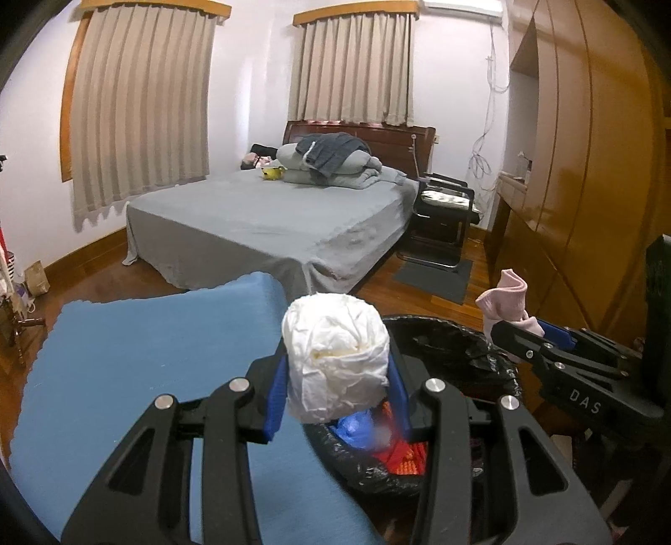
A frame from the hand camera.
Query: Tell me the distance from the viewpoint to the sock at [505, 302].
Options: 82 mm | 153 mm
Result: 153 mm
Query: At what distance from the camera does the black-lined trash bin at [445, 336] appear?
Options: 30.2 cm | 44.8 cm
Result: 44.8 cm
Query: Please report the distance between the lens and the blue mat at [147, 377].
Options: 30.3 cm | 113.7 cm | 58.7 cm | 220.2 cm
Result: 30.3 cm
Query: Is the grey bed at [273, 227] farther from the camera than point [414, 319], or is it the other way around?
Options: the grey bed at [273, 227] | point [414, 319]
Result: the grey bed at [273, 227]
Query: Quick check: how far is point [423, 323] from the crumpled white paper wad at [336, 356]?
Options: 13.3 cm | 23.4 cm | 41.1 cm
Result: 41.1 cm
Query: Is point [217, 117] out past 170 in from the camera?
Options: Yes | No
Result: No
